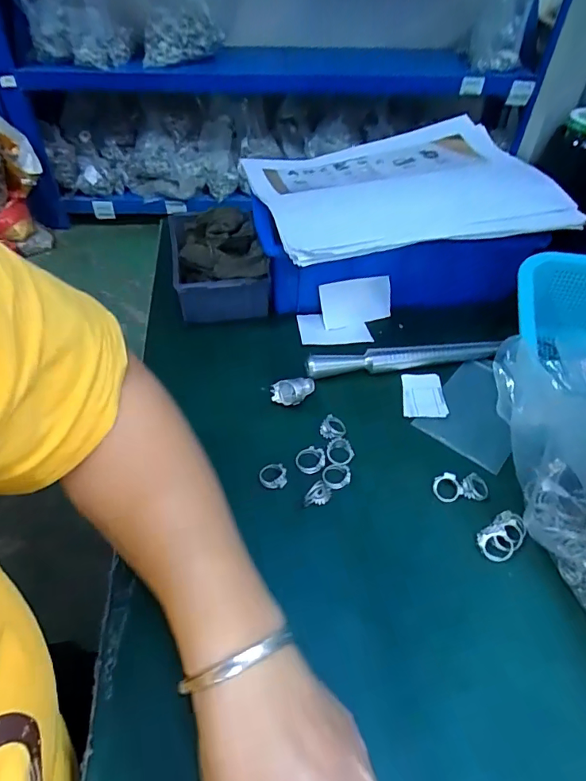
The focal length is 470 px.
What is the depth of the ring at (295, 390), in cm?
41.7
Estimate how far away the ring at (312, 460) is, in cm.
38.0
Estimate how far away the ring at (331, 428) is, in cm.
40.2
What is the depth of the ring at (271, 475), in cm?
37.1
